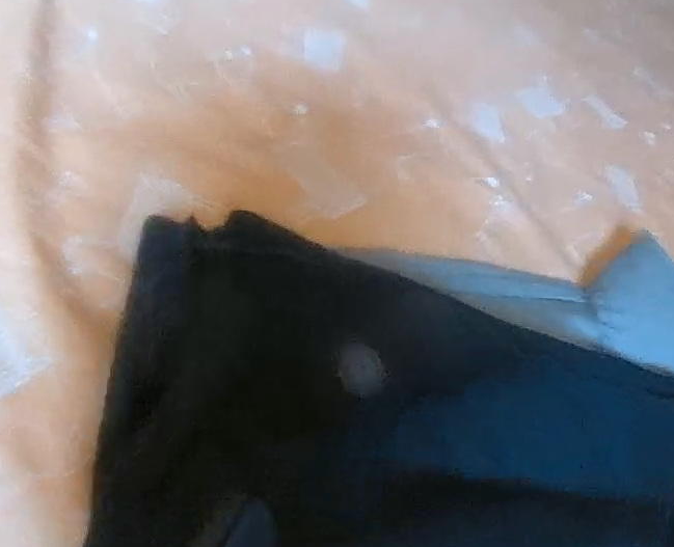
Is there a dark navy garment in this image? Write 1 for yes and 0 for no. 1
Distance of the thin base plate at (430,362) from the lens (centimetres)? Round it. No thin base plate in view, so I can't say.
